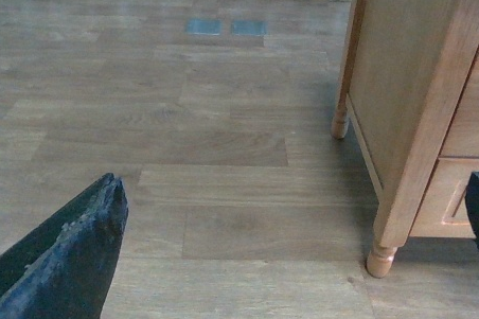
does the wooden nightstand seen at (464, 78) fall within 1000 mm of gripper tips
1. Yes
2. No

1

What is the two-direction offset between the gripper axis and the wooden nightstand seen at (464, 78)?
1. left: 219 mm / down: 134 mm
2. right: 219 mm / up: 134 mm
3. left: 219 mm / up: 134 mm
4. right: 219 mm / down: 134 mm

4

